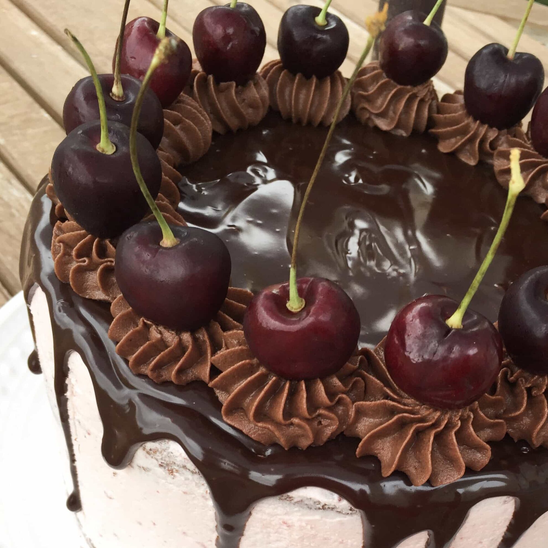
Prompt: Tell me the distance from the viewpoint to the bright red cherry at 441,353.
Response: 273 mm

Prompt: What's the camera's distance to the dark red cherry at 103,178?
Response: 291 mm

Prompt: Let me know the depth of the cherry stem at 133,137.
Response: 257 mm

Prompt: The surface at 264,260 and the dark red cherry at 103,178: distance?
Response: 55 mm

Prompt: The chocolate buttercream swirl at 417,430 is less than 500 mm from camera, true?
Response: yes

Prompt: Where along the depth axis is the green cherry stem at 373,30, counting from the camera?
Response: 230 mm

